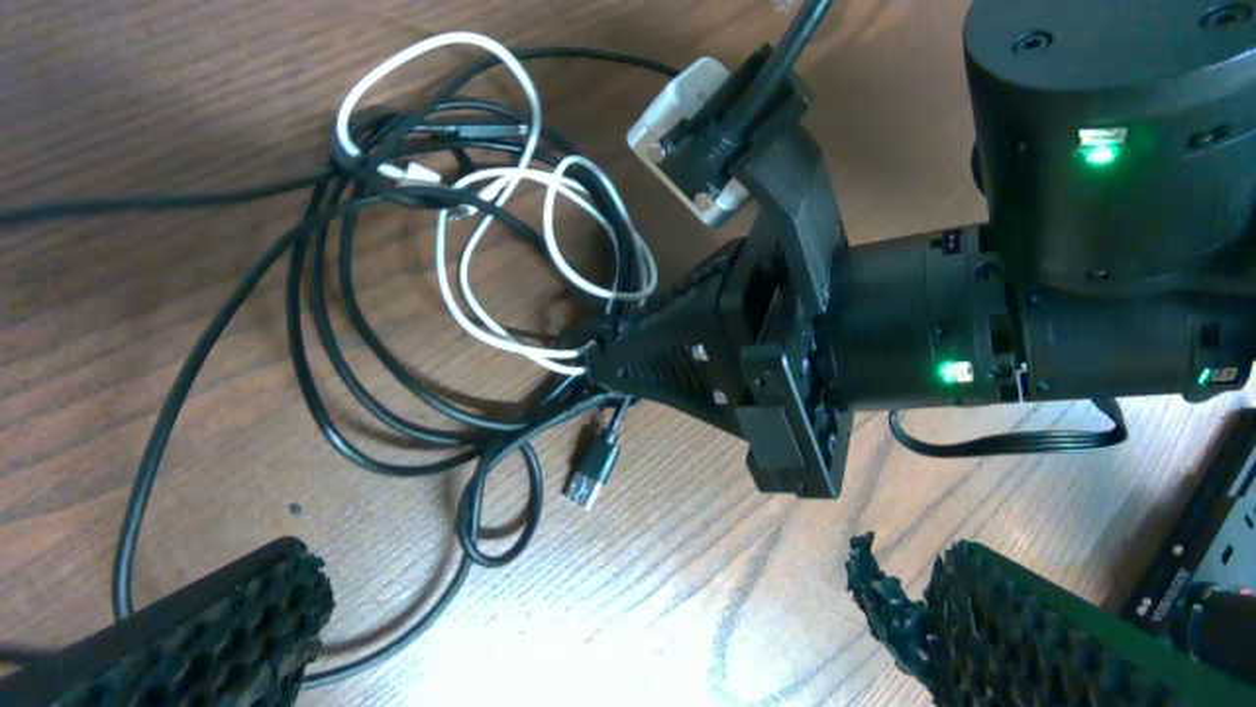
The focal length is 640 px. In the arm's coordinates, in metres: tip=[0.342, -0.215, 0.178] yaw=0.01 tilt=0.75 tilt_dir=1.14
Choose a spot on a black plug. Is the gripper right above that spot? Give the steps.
Black plug: at (591, 478)
Spot straight below the gripper: (466, 524)
Offset right in the picture: about 0.053 m
Offset up in the picture: about 0.018 m
Picture right, in the arm's axes = (cos(yaw), sin(yaw)) = (cos(0.01), sin(0.01)) = (1.000, 0.010)
Picture up, in the arm's axes = (-sin(yaw), cos(yaw)) = (-0.010, 1.000)
Move = offset right * picture right + offset up * picture up = 0.053 * (1.000, 0.010) + 0.018 * (-0.010, 1.000) = (0.053, 0.019) m
Goal = tip + move = (0.342, -0.215) + (0.053, 0.019) = (0.395, -0.196) m
Length of the move = sqrt(0.053^2 + 0.019^2) = 0.056 m
Lined up (within 0.02 m)? 0.056 >= 0.02, so no
